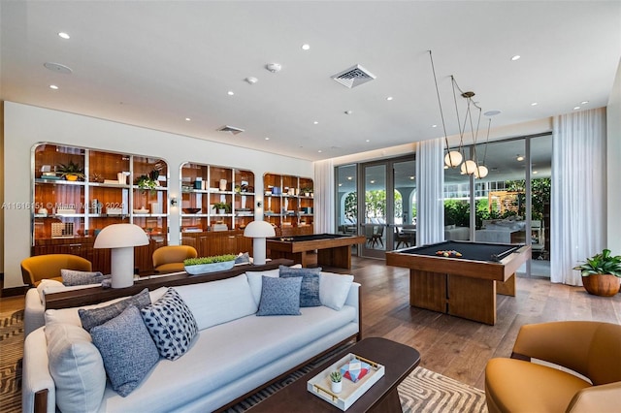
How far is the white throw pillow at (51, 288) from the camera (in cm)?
241.0
